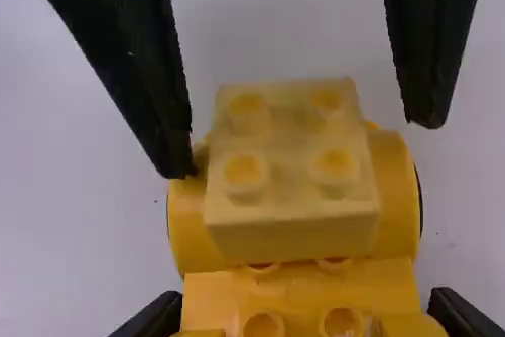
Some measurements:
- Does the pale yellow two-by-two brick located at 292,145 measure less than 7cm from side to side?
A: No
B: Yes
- B
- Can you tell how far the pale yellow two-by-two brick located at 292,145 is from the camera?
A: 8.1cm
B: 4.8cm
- A
